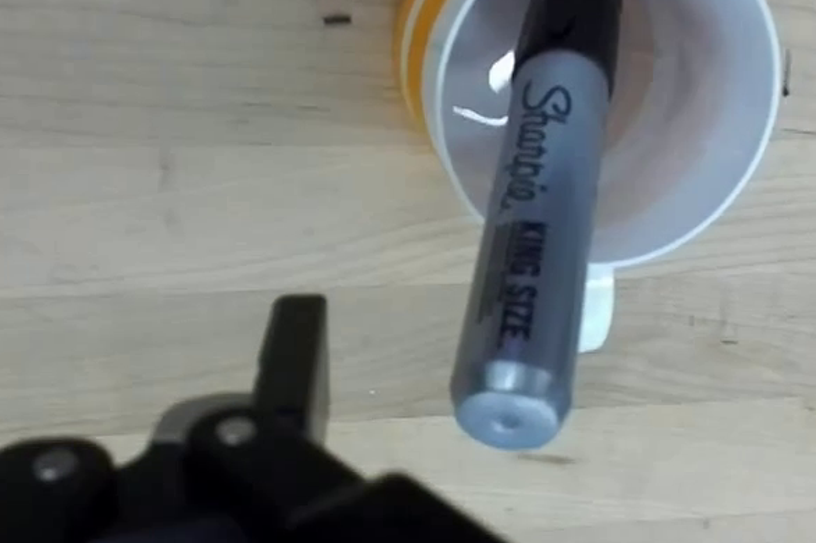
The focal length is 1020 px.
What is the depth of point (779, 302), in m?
0.319
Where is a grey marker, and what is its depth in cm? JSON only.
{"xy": [522, 319], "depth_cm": 17.1}
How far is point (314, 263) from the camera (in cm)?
29.0
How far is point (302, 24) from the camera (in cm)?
27.1
